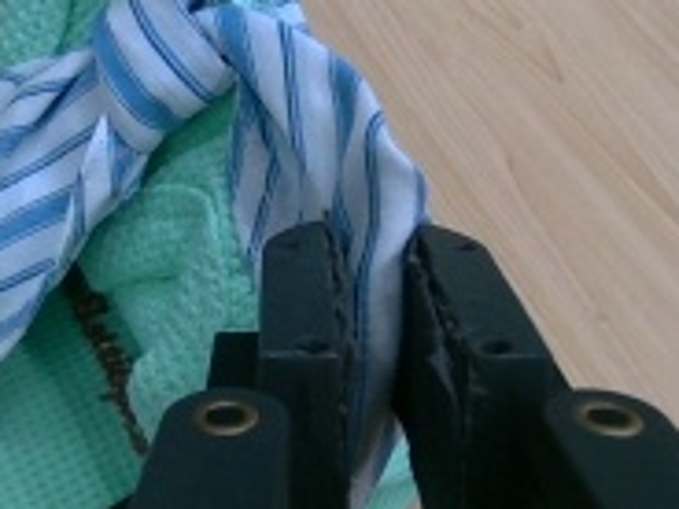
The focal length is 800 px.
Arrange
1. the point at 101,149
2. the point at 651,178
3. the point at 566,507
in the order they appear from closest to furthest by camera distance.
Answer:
1. the point at 566,507
2. the point at 101,149
3. the point at 651,178

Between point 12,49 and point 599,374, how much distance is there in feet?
0.579

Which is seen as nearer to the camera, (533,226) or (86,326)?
(86,326)

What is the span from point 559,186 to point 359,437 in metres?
0.191

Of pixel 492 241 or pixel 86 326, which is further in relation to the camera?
pixel 492 241

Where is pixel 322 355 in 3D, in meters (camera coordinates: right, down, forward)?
(-0.002, 0.009, 0.071)

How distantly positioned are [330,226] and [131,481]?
0.305ft

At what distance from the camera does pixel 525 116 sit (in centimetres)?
27.3

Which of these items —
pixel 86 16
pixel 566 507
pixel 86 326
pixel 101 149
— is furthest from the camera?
pixel 86 326

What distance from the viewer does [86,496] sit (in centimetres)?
15.5

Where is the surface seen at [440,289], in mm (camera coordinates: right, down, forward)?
(10, 4, 82)

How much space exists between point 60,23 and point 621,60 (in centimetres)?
24.3

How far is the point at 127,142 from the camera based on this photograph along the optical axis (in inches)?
4.10

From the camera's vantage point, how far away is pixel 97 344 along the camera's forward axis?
16.5cm

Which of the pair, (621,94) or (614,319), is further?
(621,94)

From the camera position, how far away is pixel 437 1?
0.934 ft

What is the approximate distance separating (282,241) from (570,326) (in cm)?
16.3

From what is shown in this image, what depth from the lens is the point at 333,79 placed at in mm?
93

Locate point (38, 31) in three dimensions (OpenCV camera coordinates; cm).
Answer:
(-5.0, -3.7, 12.8)

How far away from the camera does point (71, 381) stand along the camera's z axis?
16.3 cm

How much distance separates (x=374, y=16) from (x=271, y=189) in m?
0.183

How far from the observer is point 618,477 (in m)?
0.063

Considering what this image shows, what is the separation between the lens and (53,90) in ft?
0.359
